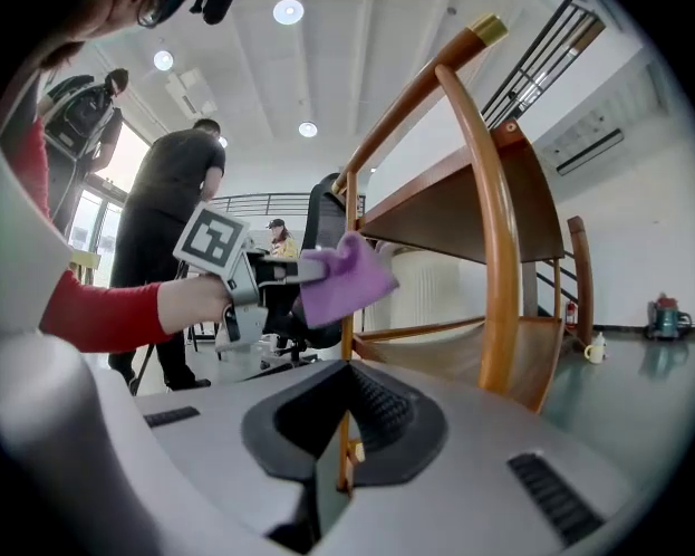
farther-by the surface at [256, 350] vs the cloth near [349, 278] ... 1.06 m
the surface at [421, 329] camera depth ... 0.37 m
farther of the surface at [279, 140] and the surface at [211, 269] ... The surface at [279, 140]
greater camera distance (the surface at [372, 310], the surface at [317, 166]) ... The surface at [317, 166]
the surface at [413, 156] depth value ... 1.47 m
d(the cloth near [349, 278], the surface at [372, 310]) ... 0.94 m
